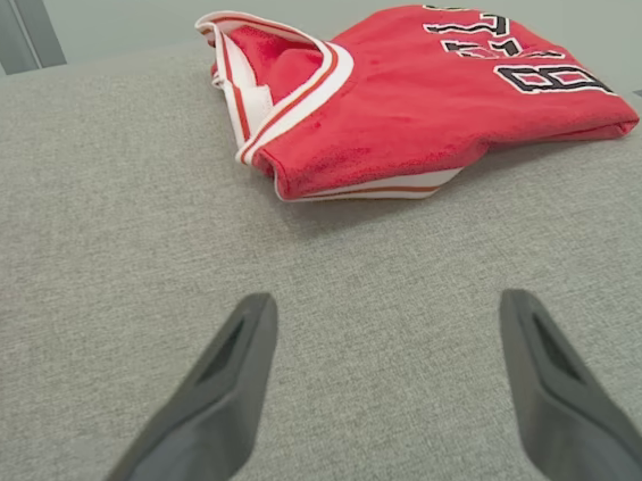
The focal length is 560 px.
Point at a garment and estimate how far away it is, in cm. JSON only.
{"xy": [369, 110], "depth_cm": 26.2}
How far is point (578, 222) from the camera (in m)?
0.263
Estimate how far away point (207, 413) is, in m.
0.080
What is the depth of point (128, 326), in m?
0.218
